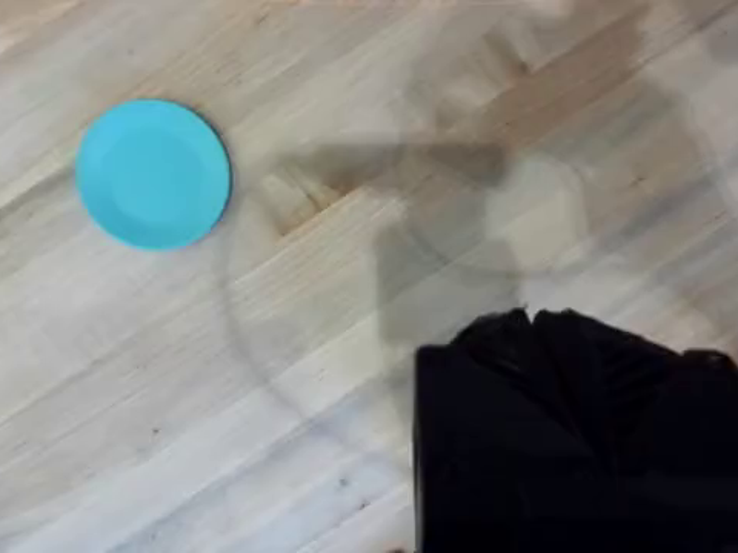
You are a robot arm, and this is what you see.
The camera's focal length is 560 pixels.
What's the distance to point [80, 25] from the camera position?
43.9 centimetres
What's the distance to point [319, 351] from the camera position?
46.4 centimetres
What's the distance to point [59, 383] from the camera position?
47.0 centimetres
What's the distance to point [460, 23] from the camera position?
43.6 centimetres
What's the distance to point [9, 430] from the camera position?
47.4 centimetres
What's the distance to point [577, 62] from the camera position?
43.7 centimetres
